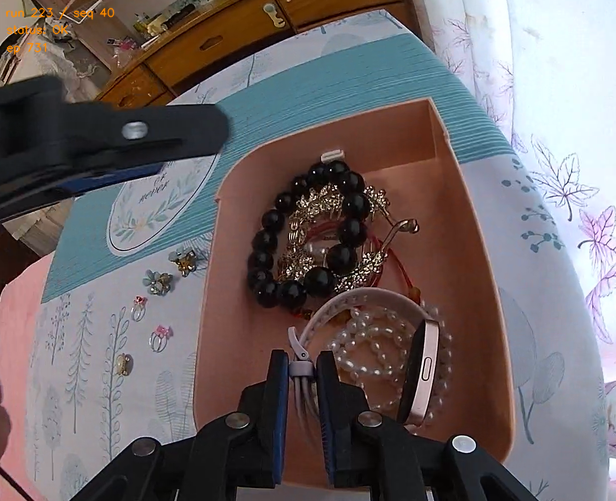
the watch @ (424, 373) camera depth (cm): 10.3
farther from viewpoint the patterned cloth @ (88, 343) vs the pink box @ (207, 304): patterned cloth
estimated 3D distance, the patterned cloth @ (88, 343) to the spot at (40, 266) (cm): 101.4
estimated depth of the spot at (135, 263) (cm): 27.1
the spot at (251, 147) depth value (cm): 27.5
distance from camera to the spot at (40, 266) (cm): 85.4
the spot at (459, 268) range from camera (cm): 14.0
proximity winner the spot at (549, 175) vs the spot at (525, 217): spot at (525, 217)
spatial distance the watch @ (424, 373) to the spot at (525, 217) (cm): 11.1
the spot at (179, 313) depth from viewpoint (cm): 21.3
